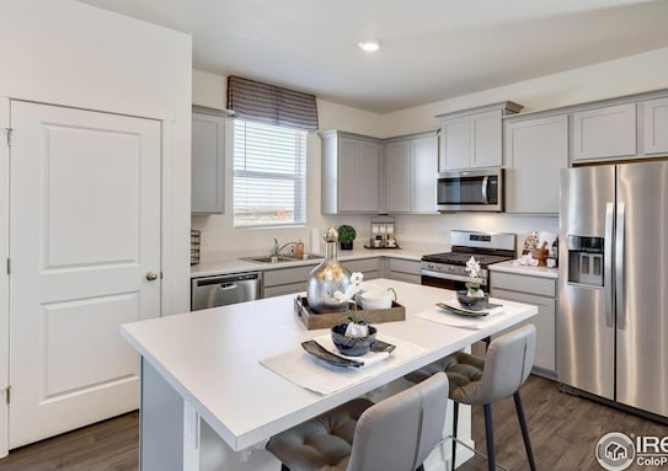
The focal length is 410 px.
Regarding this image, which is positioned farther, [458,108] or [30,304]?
[458,108]

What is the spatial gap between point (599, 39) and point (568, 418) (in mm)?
2689

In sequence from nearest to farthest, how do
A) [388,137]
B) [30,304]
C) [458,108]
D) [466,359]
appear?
[466,359], [30,304], [458,108], [388,137]

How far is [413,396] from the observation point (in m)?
1.10

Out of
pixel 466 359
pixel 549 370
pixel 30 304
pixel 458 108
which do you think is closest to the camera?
pixel 466 359

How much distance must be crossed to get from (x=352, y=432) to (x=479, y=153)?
125 inches

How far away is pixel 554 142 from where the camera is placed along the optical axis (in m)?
3.35

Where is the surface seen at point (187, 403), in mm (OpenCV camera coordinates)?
(-454, 524, 1307)

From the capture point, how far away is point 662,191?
244 centimetres

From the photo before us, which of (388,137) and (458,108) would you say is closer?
(458,108)

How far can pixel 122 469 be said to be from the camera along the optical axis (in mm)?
2195

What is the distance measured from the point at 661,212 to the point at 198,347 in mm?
2749

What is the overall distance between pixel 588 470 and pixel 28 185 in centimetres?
338

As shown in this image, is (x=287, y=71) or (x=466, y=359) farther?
(x=287, y=71)

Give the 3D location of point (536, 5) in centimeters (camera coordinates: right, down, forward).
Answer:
(123, -140, 240)

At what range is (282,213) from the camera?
4.47m

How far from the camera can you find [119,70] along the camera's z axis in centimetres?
263

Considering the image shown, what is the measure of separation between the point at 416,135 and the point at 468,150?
2.41 feet

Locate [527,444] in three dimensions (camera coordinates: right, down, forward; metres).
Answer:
(0.87, 0.94, 1.82)

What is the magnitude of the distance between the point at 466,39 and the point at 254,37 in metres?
1.55

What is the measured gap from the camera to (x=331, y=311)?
178cm

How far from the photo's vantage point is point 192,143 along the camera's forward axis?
3341 millimetres

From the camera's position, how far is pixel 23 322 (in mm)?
2404
